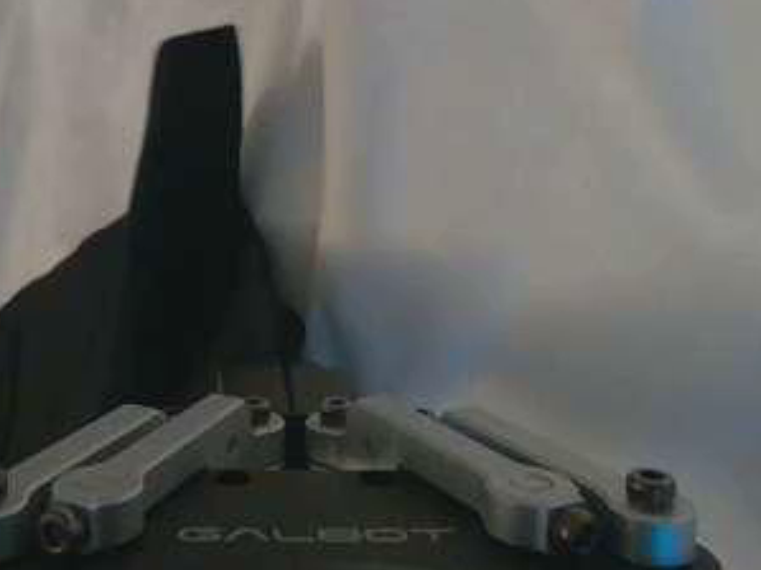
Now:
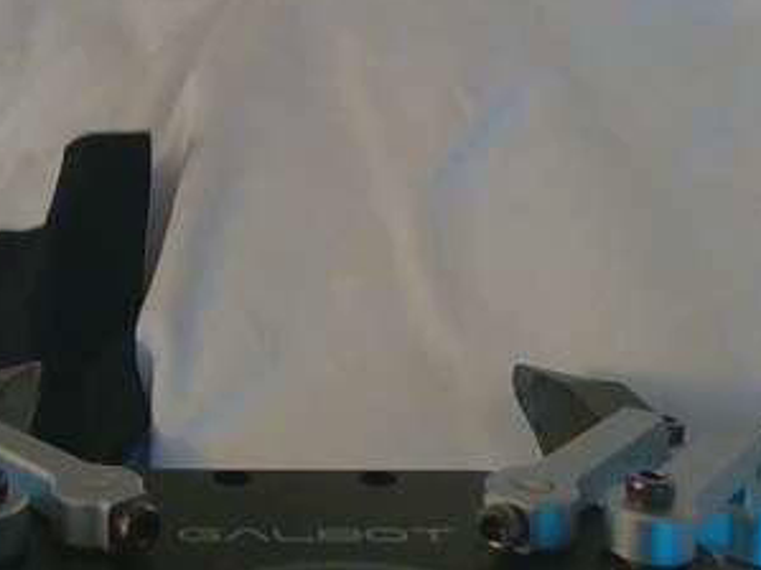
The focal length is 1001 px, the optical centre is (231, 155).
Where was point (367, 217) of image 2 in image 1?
[568, 88]
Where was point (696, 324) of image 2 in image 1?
out of view
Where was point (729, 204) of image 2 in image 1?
out of view
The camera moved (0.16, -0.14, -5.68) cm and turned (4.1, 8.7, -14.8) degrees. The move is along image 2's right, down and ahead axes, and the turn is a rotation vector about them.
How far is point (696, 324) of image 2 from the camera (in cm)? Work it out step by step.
Match in image 1: out of view, so can't triangulate
Estimated depth ≈ 22.1 cm
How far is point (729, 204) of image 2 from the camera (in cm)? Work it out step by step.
Match in image 1: out of view, so can't triangulate
Estimated depth ≈ 23.6 cm
